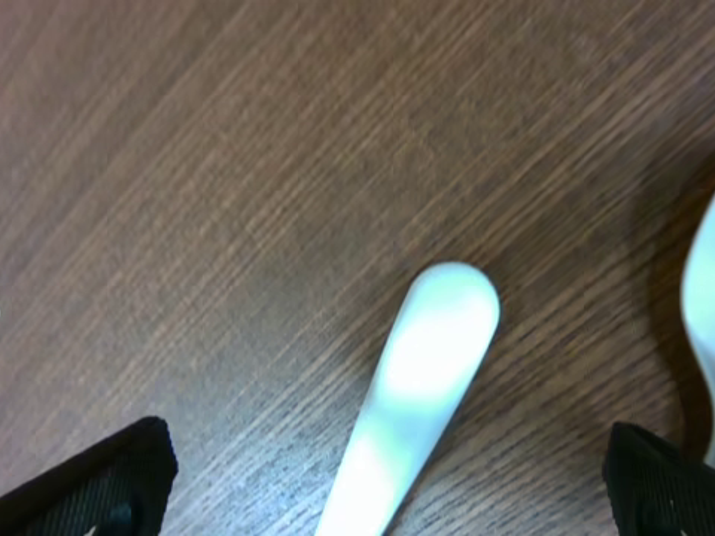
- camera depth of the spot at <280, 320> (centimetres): 14
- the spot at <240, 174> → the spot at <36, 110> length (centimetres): 11
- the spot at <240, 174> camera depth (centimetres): 15
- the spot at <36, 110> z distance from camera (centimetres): 19
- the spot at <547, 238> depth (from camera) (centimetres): 11
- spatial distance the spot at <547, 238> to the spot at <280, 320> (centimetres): 7
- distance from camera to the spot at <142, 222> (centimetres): 16
